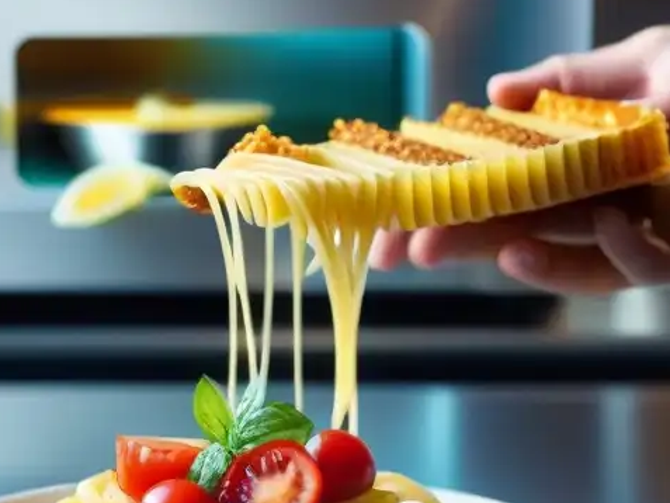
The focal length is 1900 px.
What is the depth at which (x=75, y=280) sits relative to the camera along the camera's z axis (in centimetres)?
197

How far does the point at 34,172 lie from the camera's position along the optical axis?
1.98 meters

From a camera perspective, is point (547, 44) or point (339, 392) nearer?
point (339, 392)

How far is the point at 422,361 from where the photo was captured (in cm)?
194

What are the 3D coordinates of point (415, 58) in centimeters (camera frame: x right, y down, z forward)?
(8, -20, 196)

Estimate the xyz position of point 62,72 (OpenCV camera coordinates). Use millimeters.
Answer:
(-286, -188, 1980)

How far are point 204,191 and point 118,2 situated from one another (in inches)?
38.1

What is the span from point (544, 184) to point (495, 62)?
2.96 ft

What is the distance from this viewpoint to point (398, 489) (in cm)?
102

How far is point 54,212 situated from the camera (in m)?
1.94

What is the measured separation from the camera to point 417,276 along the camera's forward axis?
198cm

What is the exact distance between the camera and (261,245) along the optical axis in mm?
1976

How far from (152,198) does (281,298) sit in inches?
6.9

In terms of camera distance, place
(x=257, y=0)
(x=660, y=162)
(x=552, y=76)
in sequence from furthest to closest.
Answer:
(x=257, y=0), (x=552, y=76), (x=660, y=162)

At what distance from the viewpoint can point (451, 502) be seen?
1.11 m

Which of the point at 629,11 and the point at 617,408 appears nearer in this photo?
the point at 617,408

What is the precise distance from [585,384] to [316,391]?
46 centimetres

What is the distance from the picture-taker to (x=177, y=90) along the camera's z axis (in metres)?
1.98

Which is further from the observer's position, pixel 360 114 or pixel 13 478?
pixel 360 114

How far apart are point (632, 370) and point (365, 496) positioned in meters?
1.04

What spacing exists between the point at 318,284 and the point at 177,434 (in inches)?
24.0

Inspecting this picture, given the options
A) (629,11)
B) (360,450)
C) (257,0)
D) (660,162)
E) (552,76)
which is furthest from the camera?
(629,11)

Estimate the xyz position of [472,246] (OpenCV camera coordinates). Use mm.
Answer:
(97, -4, 1354)
